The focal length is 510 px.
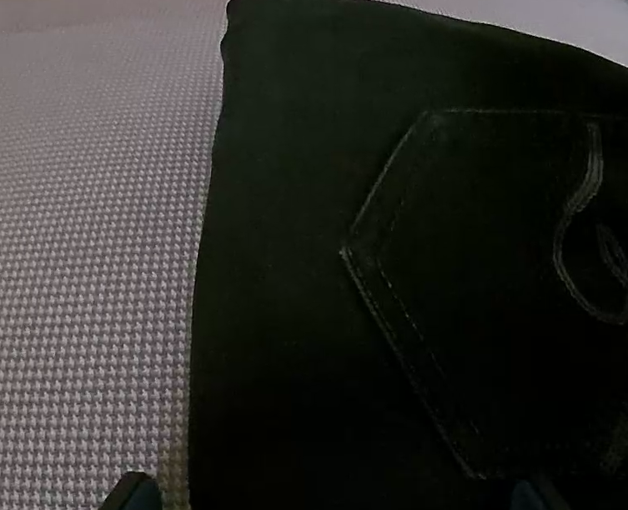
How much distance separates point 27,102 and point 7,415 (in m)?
0.143

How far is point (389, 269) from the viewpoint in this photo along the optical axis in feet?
0.420

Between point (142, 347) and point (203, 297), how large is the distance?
2.8 centimetres

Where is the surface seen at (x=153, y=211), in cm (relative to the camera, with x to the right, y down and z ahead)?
(-5.3, -1.6, 16.4)

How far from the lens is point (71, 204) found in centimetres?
16.2

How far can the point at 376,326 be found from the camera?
12.0cm

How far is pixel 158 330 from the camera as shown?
138 millimetres

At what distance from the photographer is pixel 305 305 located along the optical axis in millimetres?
122

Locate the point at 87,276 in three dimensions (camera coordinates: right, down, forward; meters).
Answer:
(-0.069, 0.005, 0.146)

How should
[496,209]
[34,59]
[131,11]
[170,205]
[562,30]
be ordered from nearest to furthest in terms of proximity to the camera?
[496,209] < [170,205] < [34,59] < [131,11] < [562,30]

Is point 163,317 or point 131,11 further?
point 131,11

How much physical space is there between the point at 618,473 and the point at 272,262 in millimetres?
104

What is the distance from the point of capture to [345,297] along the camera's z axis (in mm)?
123

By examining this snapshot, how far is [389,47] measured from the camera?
15.9 centimetres

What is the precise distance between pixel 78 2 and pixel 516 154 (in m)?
0.258

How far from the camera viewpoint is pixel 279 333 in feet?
0.388

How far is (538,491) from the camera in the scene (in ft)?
0.296

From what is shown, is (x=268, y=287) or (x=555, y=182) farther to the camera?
(x=555, y=182)

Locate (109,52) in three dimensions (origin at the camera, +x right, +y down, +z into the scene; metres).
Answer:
(-0.098, -0.101, 0.222)

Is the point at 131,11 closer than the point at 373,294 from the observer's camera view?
No

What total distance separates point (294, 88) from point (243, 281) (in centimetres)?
6.3

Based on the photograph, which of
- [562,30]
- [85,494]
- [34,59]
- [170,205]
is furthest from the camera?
[562,30]

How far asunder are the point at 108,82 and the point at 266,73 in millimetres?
97
